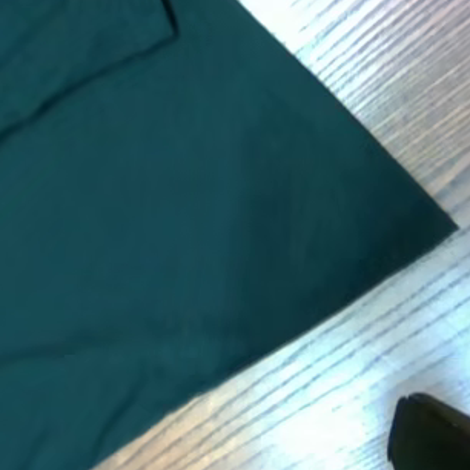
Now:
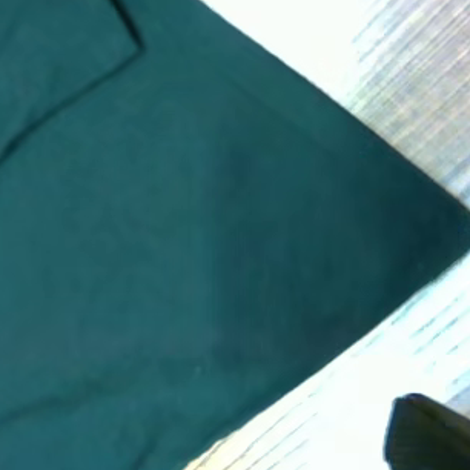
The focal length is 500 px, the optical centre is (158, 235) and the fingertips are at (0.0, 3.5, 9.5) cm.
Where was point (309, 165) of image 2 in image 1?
[309, 154]
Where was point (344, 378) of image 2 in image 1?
[316, 350]
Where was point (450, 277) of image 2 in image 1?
[420, 267]
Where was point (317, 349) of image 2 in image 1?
[296, 322]
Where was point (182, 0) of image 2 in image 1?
out of view
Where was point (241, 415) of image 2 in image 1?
[220, 376]
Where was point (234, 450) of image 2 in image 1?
[207, 410]
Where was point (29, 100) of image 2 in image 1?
[70, 65]
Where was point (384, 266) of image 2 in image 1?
[363, 252]
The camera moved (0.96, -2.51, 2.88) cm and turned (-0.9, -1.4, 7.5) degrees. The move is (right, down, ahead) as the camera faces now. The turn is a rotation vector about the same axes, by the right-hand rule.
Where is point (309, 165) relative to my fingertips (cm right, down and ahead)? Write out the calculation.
Same point in image 1: (309, 154)
Lens distortion: small
With the camera's turn undone = (309, 154) rotated by (0.9, 1.4, -7.5) degrees = (310, 125)
Disparity in y = 125 - 165 = -40 px
Pixels from centre = 125 - 235 = -110 px
Depth = (focal length · move down - pixels from centre · move ahead) / disparity = (500 · (-2.51) - (-110) · 2.88) / (-40) = (-1255 - (-316.8)) / (-40) = -938.2 / (-40) = 23.5 cm
Right of the camera = (x - centre x) · depth / focal length = (309 - 158) · 23.5 / 500 = 7.1 cm
Down from the camera = (y - centre y) · depth / focal length = (165 - 235) · 23.5 / 500 = -3.3 cm
From the fingertips = (right, down, depth) - fingertips = (7.1, -3.3, 23.5) - (0.0, 3.5, 9.5) = (7.1, -6.8, 14.0) cm
Between the fingers? no
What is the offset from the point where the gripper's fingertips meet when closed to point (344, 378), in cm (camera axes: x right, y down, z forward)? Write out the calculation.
Same point in image 1: (316, 350)
Lens distortion: small
With the camera's turn undone = (316, 350) rotated by (0.9, 1.4, -7.5) degrees = (342, 320)
Disparity in y = 320 - 378 = -58 px
Pixels from centre = 320 - 235 = 85 px
Depth = (focal length · move down - pixels from centre · move ahead) / disparity = (500 · (-2.51) - 85 · 2.88) / (-58) = (-1255 - 244.8) / (-58) = -1499.8 / (-58) = 25.9 cm
Right of the camera = (x - centre x) · depth / focal length = (344 - 158) · 25.9 / 500 = 9.6 cm
Down from the camera = (y - centre y) · depth / focal length = (378 - 235) · 25.9 / 500 = 7.4 cm
From the fingertips = (right, down, depth) - fingertips = (9.6, 7.4, 25.9) - (0.0, 3.5, 9.5) = (9.6, 3.9, 16.4) cm
Between the fingers? no
